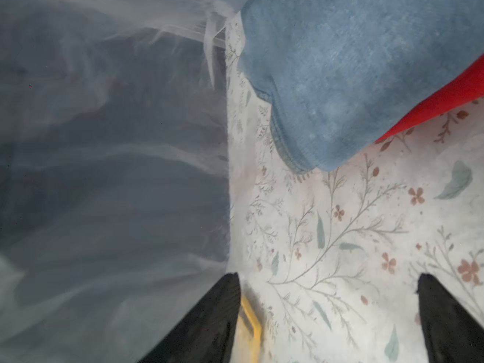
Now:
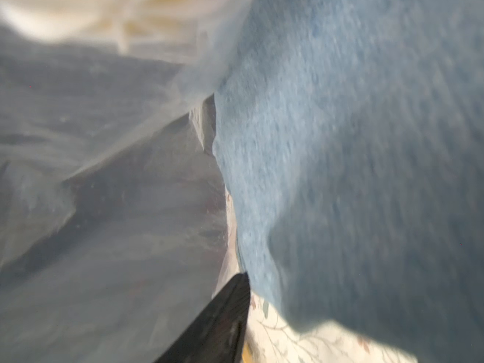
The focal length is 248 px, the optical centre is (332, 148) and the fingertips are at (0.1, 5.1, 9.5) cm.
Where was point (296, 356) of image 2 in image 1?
[310, 301]
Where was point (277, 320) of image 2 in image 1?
[288, 272]
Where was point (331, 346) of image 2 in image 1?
[352, 280]
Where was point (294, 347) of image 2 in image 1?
[308, 293]
